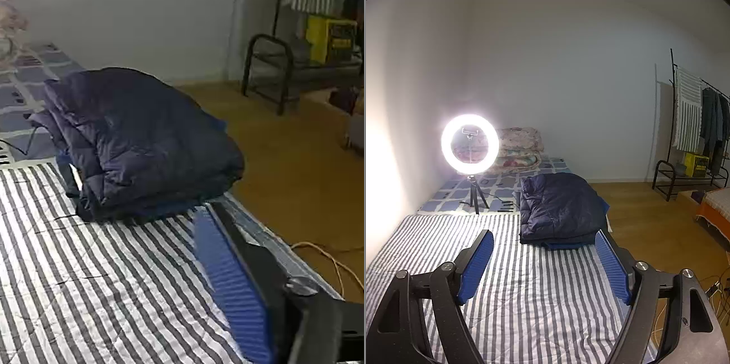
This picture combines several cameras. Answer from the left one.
How far from the camera would you say the surface at (x=117, y=96) is? Report lengths in millimeters. No need to be exact. Answer in JSON. Answer: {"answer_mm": 699}
How far from the camera would you say the surface at (x=18, y=85) is? Report lengths in millimeters. No need to be exact. Answer in JSON. Answer: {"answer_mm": 1160}
How far from the camera would you say the grey-and-white striped sheet near (x=8, y=308) is? Report lengths in millimeters. No need to be exact. Answer in JSON. Answer: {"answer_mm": 459}
How far from the camera would you say the surface at (x=84, y=37) is? Report lengths in millimeters. No need to be exact. Answer in JSON. Answer: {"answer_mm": 1718}
